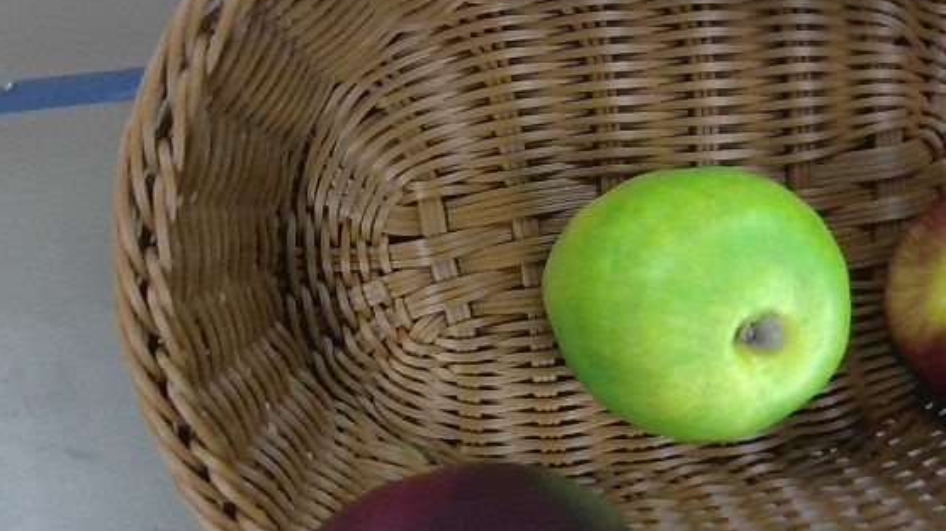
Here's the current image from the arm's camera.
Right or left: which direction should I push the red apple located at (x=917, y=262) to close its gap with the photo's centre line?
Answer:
left
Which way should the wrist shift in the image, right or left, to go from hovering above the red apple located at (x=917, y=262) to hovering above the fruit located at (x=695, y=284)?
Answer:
left
